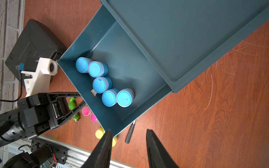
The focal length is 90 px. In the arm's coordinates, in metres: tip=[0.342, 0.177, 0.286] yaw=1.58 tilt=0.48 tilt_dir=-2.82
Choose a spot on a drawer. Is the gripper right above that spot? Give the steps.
Drawer: at (130, 65)
Where the gripper would land: (139, 102)
Error right in the image ≈ -0.023 m
Error up in the image ≈ 0.089 m
Image right, in the arm's axes = (cos(yaw), sin(yaw)) = (cos(1.58), sin(1.58)) = (-0.009, 1.000)
Image up, in the arm's axes = (-sin(yaw), cos(yaw)) = (-1.000, -0.009)
Move = error right × image right + error up × image up = -0.023 × (-0.009, 1.000) + 0.089 × (-1.000, -0.009) = (-0.089, -0.024) m
New position = tip + move = (0.342, 0.177) + (-0.089, -0.024) = (0.253, 0.153) m
Length of the move = √((-0.089)² + (-0.024)²) = 0.092 m
Lined up (within 0.02 m)? 0.092 ≥ 0.02, so no
